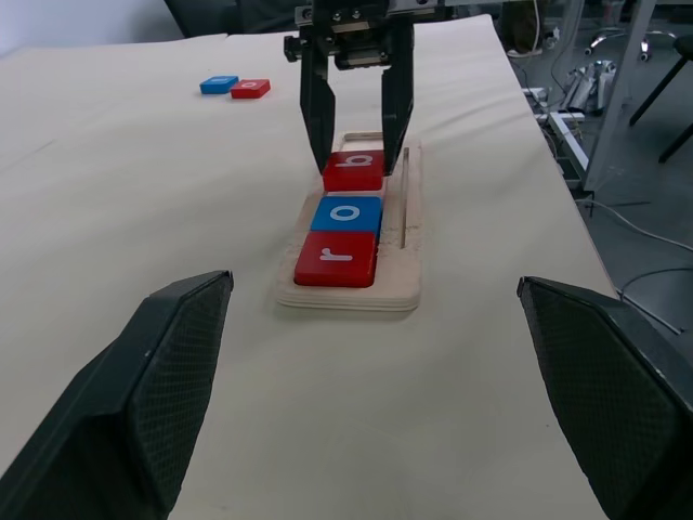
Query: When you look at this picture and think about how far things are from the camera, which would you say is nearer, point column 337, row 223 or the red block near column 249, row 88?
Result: point column 337, row 223
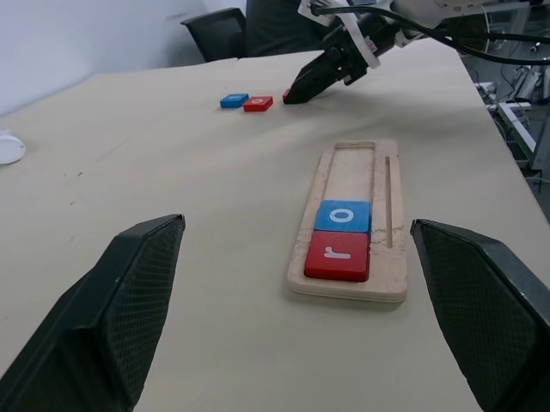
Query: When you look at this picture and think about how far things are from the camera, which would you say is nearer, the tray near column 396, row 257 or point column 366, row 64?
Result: tray near column 396, row 257
